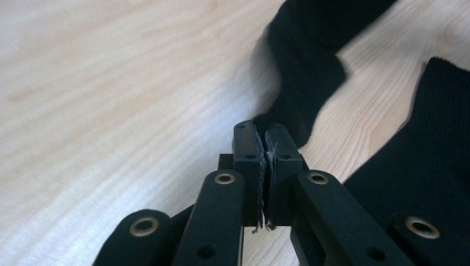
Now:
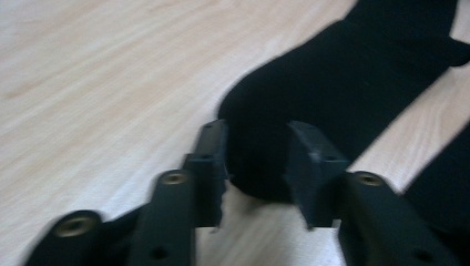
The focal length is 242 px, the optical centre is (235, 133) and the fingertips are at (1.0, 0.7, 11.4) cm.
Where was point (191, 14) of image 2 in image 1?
[177, 41]
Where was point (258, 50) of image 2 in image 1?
[232, 74]
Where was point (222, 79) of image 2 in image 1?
[200, 95]
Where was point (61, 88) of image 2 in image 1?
[59, 94]
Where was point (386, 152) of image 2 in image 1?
[326, 159]
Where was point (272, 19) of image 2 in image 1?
[244, 50]
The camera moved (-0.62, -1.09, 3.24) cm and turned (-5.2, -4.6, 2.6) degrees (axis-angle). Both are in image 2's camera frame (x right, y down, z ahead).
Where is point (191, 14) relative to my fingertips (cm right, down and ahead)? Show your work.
Same point in image 1: (177, 41)
Lens distortion: small
With the camera's turn undone = (177, 41) rotated by (5.2, 4.6, -2.6) degrees = (191, 19)
Disparity in y = 19 - 14 = 5 px, too small to triangulate
Depth ≈ 19.5 cm
Right of the camera = (x - centre x) * depth / focal length = (191 - 235) * 19.5 / 242 = -3.5 cm
Down from the camera = (y - centre y) * depth / focal length = (14 - 133) * 19.5 / 242 = -9.6 cm
From the fingertips = (right, down, depth) - fingertips = (-3.5, -9.6, 19.5) - (1.0, 0.7, 11.4) = (-4.5, -10.3, 8.1) cm
Would closing now pinch that exact spot? no
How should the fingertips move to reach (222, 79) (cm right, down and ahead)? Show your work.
Same point in image 1: (200, 95)
Lens distortion: small
With the camera's turn undone = (200, 95) rotated by (5.2, 4.6, -2.6) degrees = (217, 74)
Disparity in x = 217 - 222 = -5 px, too small to triangulate
Depth ≈ 16.5 cm
Right of the camera = (x - centre x) * depth / focal length = (222 - 235) * 16.5 / 242 = -0.9 cm
Down from the camera = (y - centre y) * depth / focal length = (79 - 133) * 16.5 / 242 = -3.7 cm
From the fingertips = (right, down, depth) - fingertips = (-0.9, -3.7, 16.5) - (1.0, 0.7, 11.4) = (-1.9, -4.4, 5.1) cm
Would closing now pinch that exact spot? no
